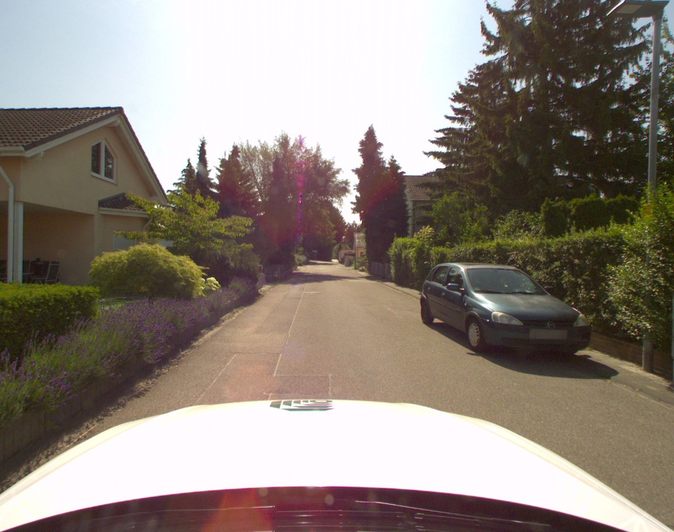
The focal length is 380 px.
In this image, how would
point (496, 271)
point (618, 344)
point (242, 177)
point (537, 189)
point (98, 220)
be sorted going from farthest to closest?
1. point (242, 177)
2. point (537, 189)
3. point (98, 220)
4. point (496, 271)
5. point (618, 344)

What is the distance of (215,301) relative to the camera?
323 inches

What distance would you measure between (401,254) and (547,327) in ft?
49.5

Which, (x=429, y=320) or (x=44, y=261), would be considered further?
(x=44, y=261)

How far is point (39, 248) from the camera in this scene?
39.2 feet

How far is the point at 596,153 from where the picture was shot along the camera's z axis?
1950 cm

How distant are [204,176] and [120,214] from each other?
1277cm

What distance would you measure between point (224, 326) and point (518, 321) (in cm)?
542

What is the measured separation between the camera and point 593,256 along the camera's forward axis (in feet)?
23.2

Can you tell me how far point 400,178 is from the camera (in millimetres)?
32703

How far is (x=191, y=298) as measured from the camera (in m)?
7.69

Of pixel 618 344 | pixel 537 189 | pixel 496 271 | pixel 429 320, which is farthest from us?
pixel 537 189

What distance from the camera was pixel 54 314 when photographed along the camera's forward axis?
3.50 meters

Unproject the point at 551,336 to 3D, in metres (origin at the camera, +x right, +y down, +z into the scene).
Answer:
(3.06, 1.00, 5.97)

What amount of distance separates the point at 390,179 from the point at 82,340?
30.2 m

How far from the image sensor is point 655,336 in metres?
5.56

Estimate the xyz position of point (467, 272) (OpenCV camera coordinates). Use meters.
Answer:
(2.38, 0.11, 7.48)

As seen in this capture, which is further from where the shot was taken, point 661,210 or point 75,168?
point 75,168

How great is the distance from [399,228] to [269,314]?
79.5 feet

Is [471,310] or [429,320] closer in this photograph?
[471,310]

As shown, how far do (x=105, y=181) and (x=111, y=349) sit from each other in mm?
11271

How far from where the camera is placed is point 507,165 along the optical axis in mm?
20909

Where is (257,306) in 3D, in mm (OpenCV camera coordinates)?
(-2322, 1151, 10754)
